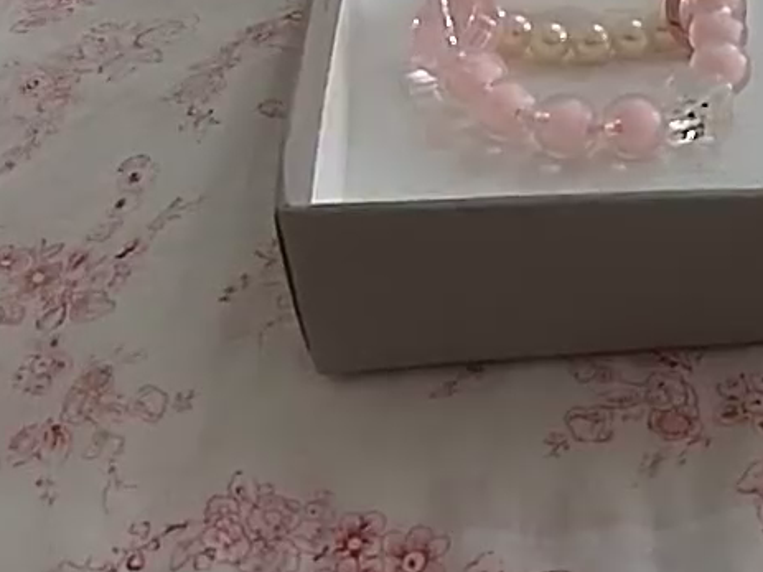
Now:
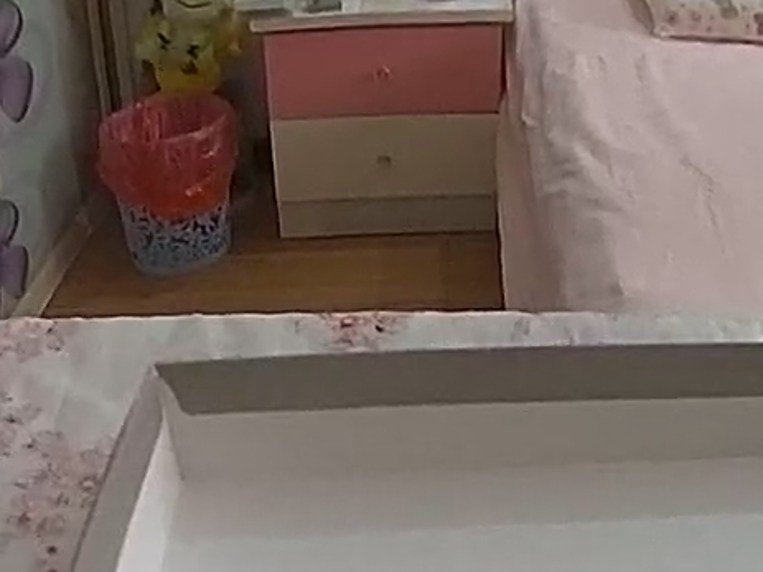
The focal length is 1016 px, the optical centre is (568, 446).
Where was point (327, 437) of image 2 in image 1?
out of view
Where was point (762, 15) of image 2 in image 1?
out of view
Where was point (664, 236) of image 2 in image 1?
out of view
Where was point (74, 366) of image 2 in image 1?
out of view
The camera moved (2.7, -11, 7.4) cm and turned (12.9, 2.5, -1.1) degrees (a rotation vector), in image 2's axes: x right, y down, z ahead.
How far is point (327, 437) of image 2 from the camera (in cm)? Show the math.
Match in image 1: out of view, so can't triangulate
Estimated depth ≈ 23.9 cm
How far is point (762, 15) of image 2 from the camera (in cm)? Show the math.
Match in image 1: out of view, so can't triangulate
Estimated depth ≈ 155.4 cm
